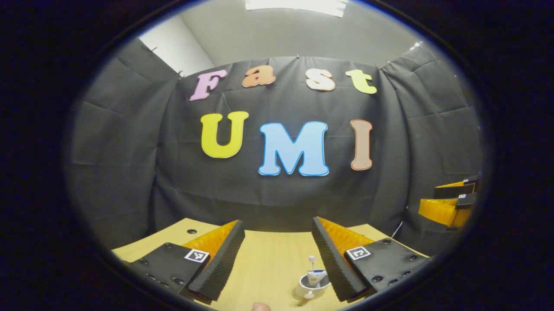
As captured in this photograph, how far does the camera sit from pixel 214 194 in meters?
0.641

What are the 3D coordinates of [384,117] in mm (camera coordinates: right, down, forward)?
(568, -247, 537)

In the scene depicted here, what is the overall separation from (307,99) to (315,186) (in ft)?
1.569

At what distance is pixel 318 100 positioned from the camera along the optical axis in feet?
2.002

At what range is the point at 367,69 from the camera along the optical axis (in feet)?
1.839

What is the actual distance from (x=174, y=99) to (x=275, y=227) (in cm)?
110.5

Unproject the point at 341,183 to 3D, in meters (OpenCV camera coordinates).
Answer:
(0.313, 0.136, 0.603)

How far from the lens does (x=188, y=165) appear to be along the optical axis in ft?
2.132

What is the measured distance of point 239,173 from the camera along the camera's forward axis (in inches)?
25.13

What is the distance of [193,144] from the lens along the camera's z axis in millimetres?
654

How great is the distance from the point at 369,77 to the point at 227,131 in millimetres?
926

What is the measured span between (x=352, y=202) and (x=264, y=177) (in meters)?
0.473

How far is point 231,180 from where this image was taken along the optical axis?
2.097 ft

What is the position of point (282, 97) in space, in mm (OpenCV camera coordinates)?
(30, -345, 623)

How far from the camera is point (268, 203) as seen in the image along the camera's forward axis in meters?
0.628

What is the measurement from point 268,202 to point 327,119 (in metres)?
0.533

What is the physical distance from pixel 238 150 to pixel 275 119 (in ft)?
0.800

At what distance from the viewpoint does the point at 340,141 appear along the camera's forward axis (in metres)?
0.605
